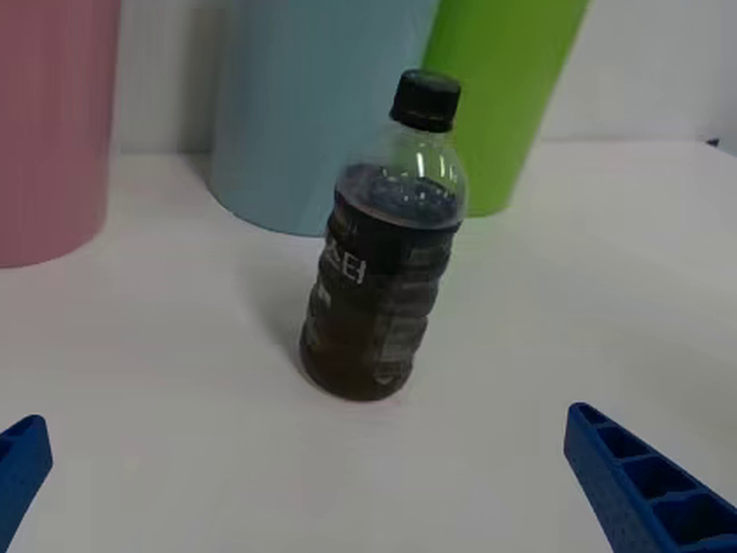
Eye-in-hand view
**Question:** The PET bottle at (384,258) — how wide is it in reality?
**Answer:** about 65 millimeters

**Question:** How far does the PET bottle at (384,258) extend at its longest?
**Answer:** about 185 millimeters

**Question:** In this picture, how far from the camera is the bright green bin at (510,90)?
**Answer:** about 564 millimeters

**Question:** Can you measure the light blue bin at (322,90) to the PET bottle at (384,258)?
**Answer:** about 179 millimeters

